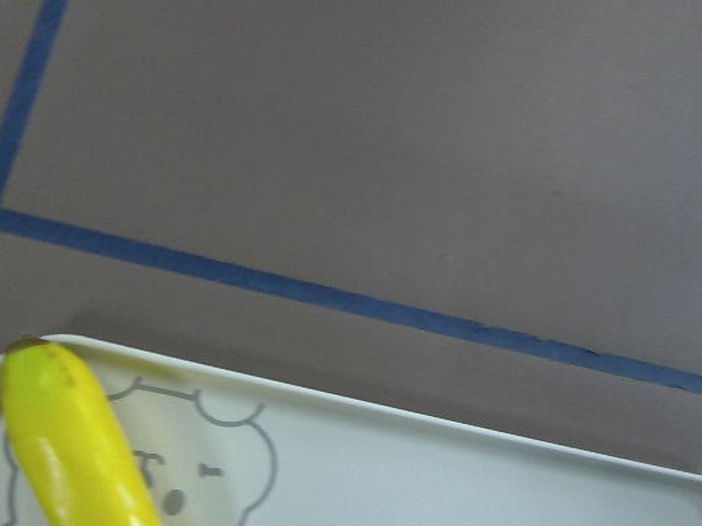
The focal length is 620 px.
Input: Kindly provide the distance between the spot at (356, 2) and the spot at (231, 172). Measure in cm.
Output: around 10.8cm
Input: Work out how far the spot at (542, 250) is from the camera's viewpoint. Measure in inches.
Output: around 12.7in
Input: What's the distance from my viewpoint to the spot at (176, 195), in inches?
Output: around 11.2in
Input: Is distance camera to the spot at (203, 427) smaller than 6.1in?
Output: no
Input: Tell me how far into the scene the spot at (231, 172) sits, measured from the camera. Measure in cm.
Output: around 29.0cm
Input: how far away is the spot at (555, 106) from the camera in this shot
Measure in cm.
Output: around 33.2cm
